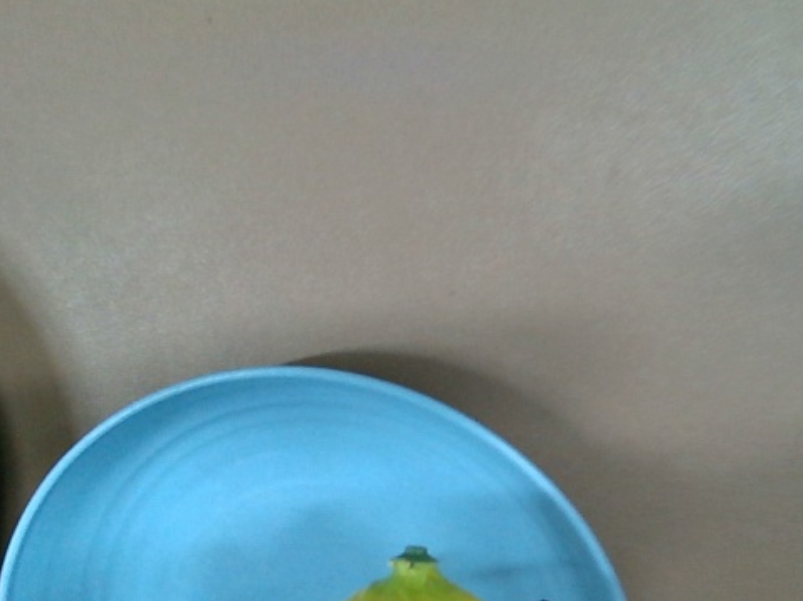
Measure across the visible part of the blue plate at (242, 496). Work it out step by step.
Real size ~ 16.8 cm
Opposite edges: (8, 554), (568, 503)
Size in pixels = sqrt((568 - 8)**2 + (554 - 503)**2) = 562 px
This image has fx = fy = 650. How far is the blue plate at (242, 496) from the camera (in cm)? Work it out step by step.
Depth = focal length * real size / size in pixels = 650 * 16.8 / 562 = 19.4 cm
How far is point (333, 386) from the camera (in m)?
0.186
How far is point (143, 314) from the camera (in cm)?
20.4
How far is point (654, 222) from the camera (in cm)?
18.4
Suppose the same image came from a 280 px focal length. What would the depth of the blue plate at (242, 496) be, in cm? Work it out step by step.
Depth = focal length * real size / size in pixels = 280 * 16.8 / 562 = 8.4 cm
